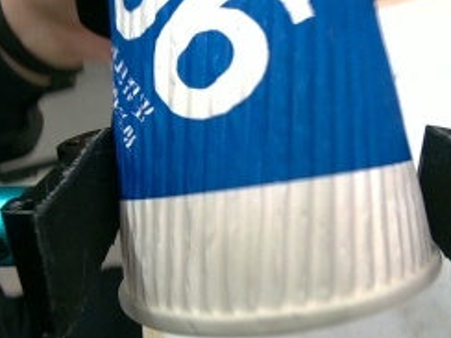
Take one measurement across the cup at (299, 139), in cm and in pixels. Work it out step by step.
Actual size ~ 6.0 cm
Edges: (118, 147), (406, 135)
Apparent size = sqrt((406 - 118)**2 + (147 - 135)**2) = 288 px
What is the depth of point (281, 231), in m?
0.072
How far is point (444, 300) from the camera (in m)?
0.234
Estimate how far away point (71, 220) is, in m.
0.078
